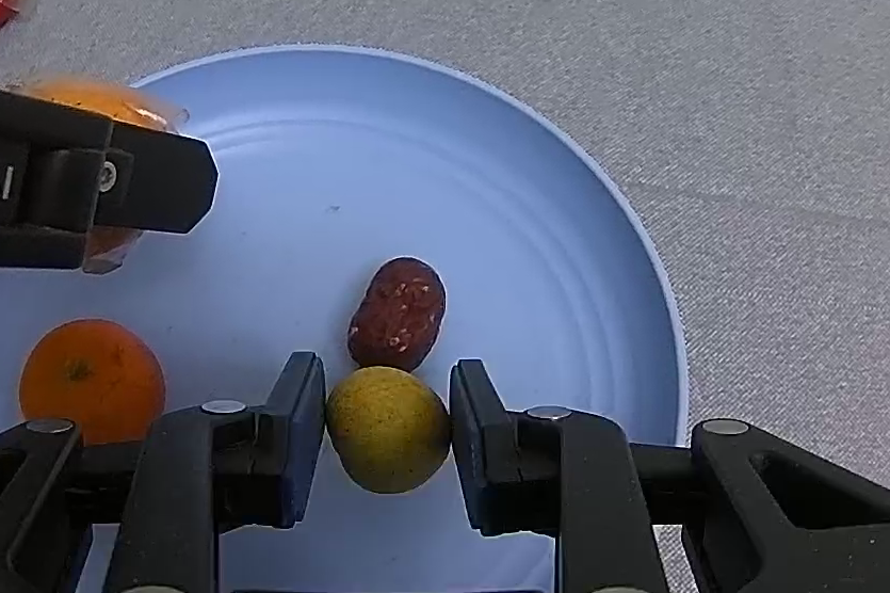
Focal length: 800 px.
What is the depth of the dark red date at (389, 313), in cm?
20.2
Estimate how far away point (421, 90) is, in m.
0.237
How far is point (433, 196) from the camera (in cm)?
23.3
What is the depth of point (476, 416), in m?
0.111
